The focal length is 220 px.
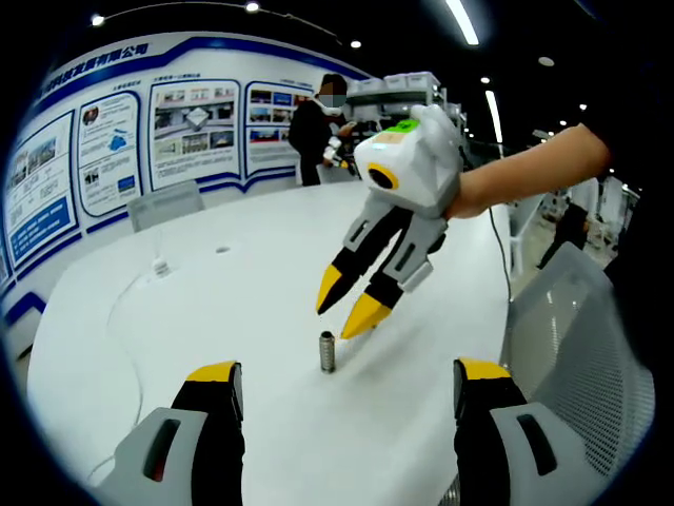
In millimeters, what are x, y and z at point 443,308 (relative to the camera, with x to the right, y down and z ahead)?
(163, 80, 331)

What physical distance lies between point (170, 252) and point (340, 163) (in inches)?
52.44

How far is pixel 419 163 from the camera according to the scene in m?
0.135

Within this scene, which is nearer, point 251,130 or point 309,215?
point 309,215

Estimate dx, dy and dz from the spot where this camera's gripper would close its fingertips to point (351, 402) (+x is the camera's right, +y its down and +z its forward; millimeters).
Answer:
(4, 89, 80)

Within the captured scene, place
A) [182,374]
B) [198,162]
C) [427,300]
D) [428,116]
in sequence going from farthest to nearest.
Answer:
1. [198,162]
2. [427,300]
3. [182,374]
4. [428,116]

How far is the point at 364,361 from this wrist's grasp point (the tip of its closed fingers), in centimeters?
14.6

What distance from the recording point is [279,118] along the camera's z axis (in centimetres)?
214.9

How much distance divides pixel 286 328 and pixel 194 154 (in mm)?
2159

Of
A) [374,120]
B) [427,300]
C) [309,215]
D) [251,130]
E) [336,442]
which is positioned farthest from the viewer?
[374,120]

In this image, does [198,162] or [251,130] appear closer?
[198,162]

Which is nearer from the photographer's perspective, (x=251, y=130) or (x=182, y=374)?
(x=182, y=374)

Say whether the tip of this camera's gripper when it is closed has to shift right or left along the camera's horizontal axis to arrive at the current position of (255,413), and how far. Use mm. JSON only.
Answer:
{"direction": "left", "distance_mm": 93}

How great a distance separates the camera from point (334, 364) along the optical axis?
231mm

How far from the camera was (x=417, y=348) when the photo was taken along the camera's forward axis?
0.855 ft

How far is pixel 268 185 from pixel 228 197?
521mm

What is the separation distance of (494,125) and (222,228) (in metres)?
5.539

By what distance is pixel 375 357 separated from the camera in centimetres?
25.0

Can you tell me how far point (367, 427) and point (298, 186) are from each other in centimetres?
285.1

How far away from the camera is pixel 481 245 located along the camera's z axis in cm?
57.4

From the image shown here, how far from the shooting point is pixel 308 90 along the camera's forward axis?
2.241 m

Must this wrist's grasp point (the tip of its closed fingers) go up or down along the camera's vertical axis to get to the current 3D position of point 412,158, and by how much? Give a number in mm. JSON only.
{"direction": "up", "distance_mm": 125}

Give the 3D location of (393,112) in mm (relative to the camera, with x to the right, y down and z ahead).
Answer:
(792, -2337, 2948)

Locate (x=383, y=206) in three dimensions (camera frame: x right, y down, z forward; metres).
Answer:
(0.038, -0.050, 0.206)

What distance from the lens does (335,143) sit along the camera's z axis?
58.81 inches

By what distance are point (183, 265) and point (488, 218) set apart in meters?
1.163

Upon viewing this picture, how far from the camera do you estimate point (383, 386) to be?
212 mm
